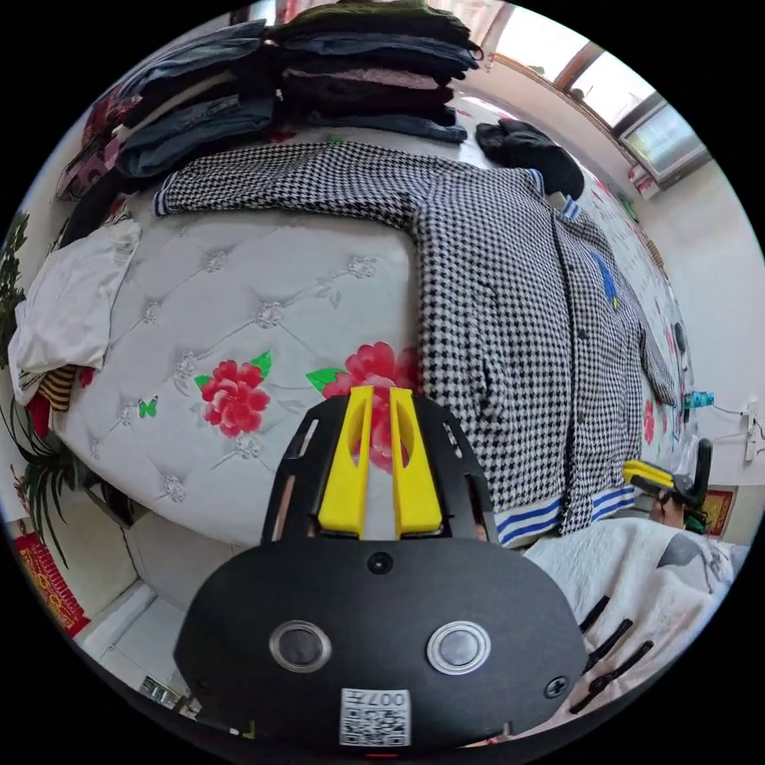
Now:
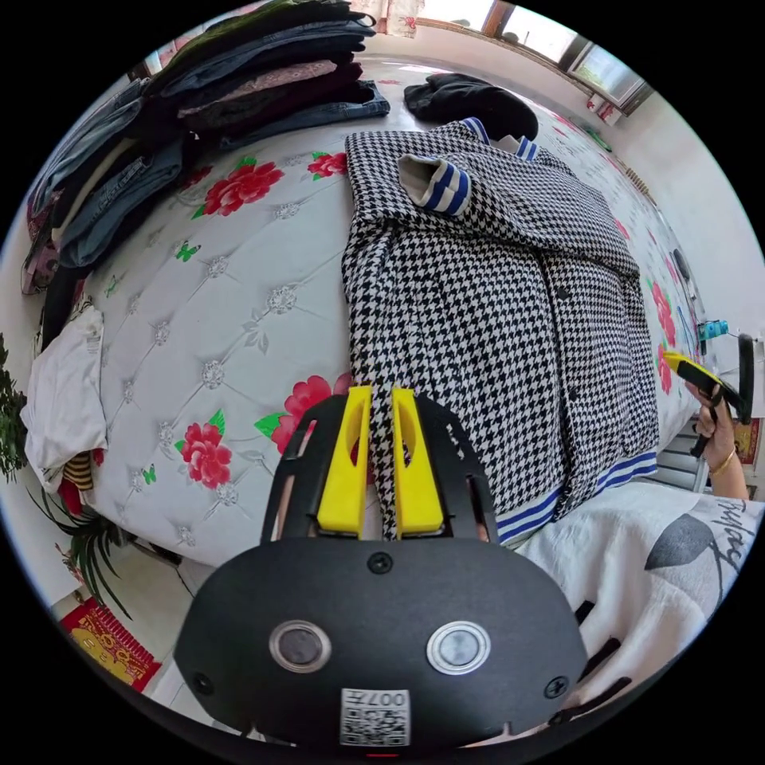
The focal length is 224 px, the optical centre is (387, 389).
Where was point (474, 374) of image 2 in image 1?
[511, 376]
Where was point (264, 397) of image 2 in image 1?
[324, 349]
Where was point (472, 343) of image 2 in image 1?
[513, 350]
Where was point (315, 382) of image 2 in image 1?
[382, 348]
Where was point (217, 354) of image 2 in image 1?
[280, 296]
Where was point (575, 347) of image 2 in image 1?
[586, 379]
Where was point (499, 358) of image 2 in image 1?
[531, 369]
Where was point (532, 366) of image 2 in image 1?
[555, 383]
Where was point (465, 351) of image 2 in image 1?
[507, 355]
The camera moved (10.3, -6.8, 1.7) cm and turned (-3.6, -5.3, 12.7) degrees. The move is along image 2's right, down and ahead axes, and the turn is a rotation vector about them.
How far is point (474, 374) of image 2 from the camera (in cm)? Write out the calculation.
In image 1: (511, 376)
Lens distortion: too large to triangulate
Depth: about 28.2 cm
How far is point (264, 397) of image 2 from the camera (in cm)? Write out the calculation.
In image 1: (324, 349)
Lens distortion: too large to triangulate
Depth: about 29.3 cm
